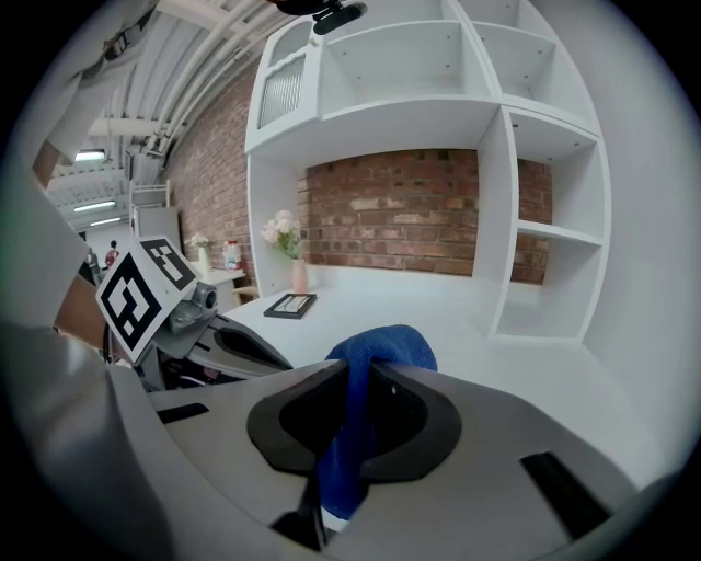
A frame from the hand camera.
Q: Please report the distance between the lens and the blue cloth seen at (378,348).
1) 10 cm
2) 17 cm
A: 1)
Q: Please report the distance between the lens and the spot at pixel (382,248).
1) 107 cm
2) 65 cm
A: 2)
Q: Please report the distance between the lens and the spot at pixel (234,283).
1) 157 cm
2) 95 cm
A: 2)
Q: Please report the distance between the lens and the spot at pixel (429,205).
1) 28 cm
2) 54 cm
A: 2)
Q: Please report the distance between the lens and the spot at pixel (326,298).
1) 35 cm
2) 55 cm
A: 2)
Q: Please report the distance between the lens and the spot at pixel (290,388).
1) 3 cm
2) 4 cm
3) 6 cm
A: 3)
